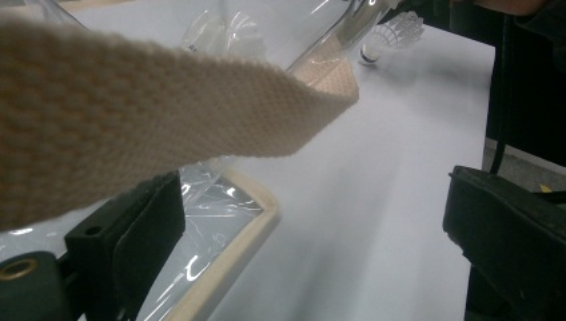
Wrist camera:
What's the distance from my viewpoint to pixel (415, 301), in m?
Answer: 0.160 meters
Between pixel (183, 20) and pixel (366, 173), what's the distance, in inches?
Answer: 13.0 inches
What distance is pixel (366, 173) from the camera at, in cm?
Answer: 22.8 centimeters
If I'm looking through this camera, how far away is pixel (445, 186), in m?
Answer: 0.231 meters
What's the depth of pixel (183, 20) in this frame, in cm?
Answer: 39.5 centimeters
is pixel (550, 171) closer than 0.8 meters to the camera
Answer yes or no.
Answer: no
